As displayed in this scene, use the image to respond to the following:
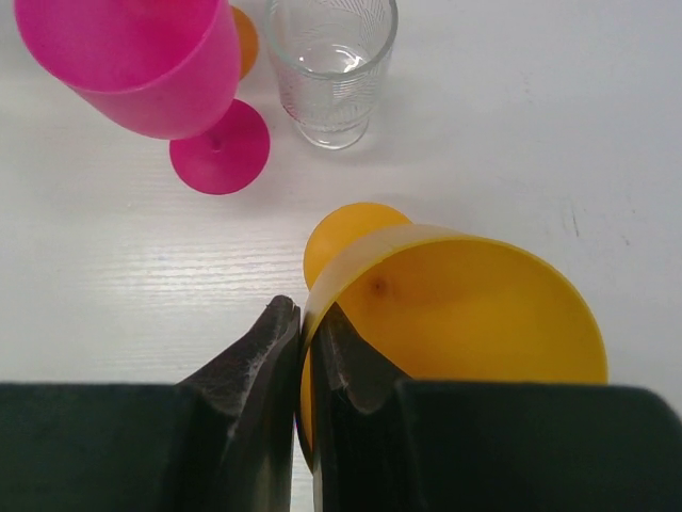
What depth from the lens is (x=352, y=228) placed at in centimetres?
27.1

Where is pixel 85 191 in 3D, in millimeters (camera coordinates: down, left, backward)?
(-48, 189, -327)

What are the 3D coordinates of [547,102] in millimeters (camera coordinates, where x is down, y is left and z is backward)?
(-113, -152, -347)

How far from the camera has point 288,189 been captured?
13.09 inches

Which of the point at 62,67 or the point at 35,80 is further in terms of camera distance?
the point at 35,80

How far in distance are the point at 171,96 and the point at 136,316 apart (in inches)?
7.36

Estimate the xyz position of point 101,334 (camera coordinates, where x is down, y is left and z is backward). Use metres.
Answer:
(0.056, 0.169, -0.314)

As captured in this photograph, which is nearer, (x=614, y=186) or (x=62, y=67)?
(x=62, y=67)

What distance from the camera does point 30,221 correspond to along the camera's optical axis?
32.3cm

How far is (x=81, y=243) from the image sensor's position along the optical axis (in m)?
0.322

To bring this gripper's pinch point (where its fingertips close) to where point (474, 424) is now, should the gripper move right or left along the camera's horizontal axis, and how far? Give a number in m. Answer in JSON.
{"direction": "right", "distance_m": 0.021}

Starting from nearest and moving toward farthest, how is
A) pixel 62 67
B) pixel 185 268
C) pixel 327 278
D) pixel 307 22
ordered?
1. pixel 327 278
2. pixel 62 67
3. pixel 307 22
4. pixel 185 268

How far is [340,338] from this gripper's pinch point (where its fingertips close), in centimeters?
4.4

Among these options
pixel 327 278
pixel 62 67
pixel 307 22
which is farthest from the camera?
pixel 307 22

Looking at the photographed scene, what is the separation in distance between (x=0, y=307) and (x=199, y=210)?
0.160 metres

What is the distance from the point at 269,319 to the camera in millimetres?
121

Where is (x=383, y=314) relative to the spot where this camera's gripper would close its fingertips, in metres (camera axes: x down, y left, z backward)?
(0.004, -0.027, -0.022)

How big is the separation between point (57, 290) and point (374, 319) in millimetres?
262

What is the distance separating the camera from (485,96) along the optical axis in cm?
34.6

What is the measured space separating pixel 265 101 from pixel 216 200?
0.083 metres

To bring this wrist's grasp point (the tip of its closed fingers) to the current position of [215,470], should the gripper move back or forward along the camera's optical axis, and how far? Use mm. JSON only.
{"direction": "back", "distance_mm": 101}

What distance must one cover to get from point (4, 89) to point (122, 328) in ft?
0.689

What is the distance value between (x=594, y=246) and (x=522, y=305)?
21.5cm

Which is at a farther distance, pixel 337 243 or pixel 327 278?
pixel 337 243

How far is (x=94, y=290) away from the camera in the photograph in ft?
1.043

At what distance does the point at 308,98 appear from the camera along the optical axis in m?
0.251

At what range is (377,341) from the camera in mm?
170
